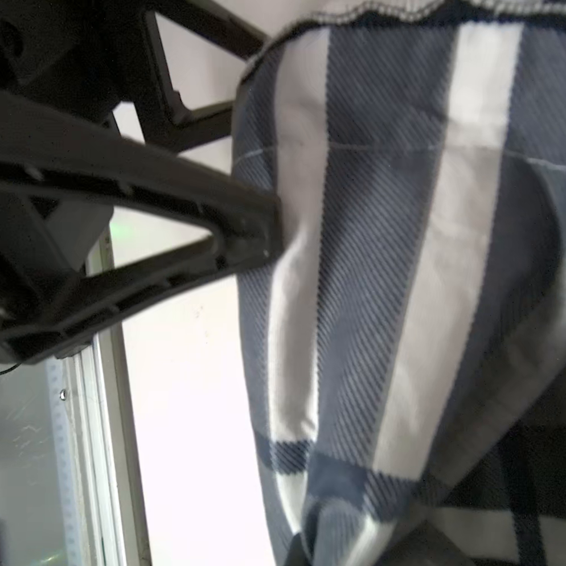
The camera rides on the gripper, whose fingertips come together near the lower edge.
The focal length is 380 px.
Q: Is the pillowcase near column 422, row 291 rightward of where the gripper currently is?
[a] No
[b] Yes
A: [b]
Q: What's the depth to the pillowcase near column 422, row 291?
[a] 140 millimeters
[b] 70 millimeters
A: [b]
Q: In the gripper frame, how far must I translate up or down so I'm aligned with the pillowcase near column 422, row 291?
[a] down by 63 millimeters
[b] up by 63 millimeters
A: [b]
